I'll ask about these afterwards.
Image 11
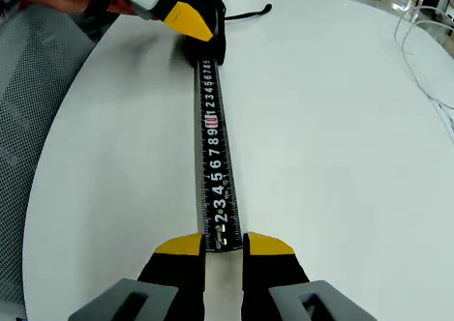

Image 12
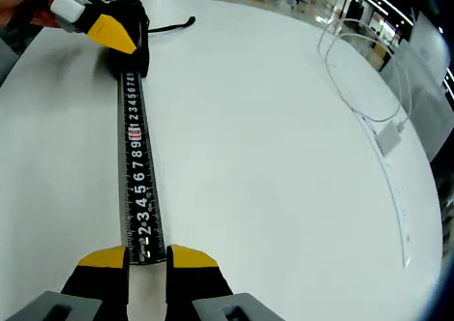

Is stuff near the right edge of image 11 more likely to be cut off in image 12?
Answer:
no
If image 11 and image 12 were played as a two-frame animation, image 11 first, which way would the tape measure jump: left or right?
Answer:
left
